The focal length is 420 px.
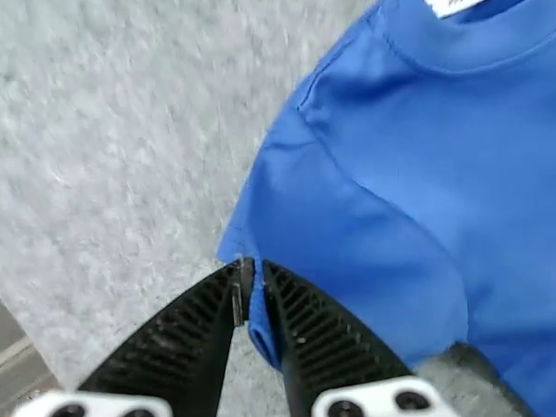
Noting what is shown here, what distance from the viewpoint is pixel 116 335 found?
0.241m

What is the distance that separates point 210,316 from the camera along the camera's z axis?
10.5 cm

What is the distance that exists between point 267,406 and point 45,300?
14.0 centimetres

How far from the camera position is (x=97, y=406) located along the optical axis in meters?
0.072

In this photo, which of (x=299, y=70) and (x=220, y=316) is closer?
(x=220, y=316)

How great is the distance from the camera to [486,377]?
0.213m

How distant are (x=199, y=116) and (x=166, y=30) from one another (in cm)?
5.0

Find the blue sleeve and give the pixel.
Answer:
(358, 262)

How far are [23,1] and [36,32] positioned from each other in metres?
0.020

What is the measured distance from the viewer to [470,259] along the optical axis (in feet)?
0.568

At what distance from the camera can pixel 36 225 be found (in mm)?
240

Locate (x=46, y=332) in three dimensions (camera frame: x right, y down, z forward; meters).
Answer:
(-0.133, 0.072, 0.244)

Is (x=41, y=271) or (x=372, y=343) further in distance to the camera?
(x=41, y=271)

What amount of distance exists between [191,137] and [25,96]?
0.101 metres

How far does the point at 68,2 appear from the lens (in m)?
0.233

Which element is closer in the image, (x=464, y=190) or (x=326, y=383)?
(x=326, y=383)

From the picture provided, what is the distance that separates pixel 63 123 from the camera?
0.774 feet

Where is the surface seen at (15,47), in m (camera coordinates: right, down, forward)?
(-0.150, -0.092, 0.238)
